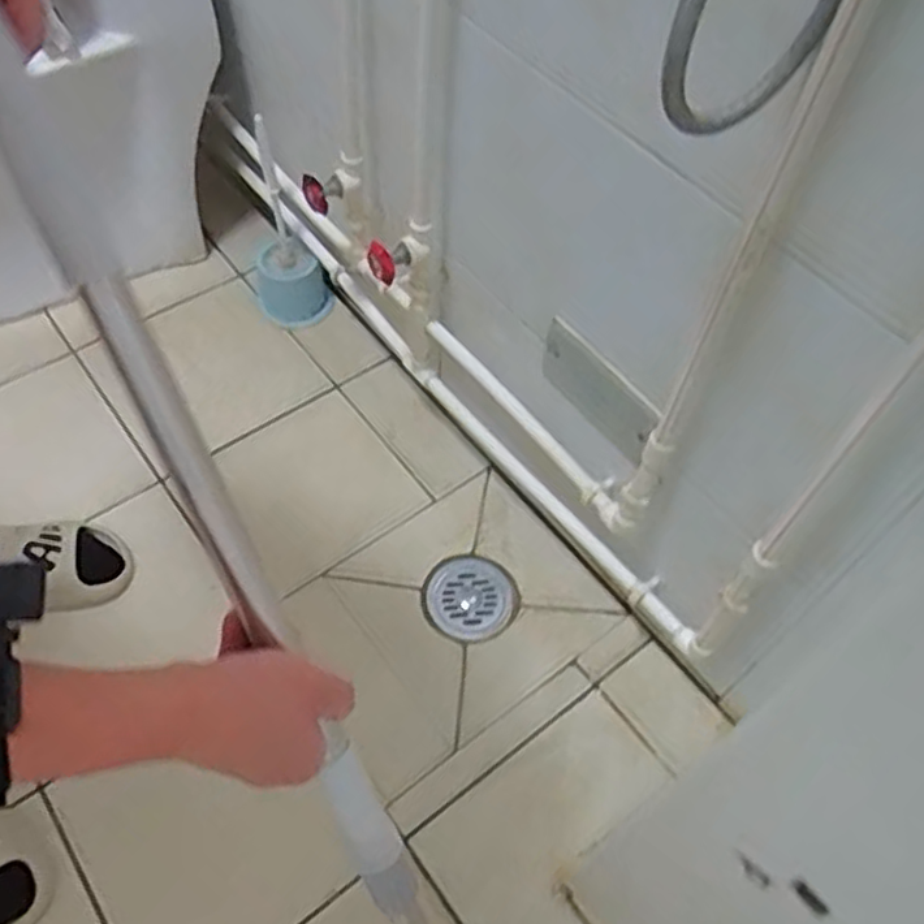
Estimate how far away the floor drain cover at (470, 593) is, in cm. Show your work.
Endpoints: (420, 599), (520, 599)
Physical span: about 13.7 cm
Apparent span = 520 - 420 = 100 px
Focal length: about 820 px
Distance from the camera = focal length * physical span / apparent span = 820 * 13.7 / 100 = 112.3 cm
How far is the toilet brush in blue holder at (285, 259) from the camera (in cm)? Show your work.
Endpoints: (253, 117), (330, 311)
Physical span: about 33.0 cm
Apparent span = sqrt((330 - 253)^2 + (311 - 117)^2) = 209 px
Distance from the camera = focal length * physical span / apparent span = 820 * 33.0 / 209 = 129.5 cm
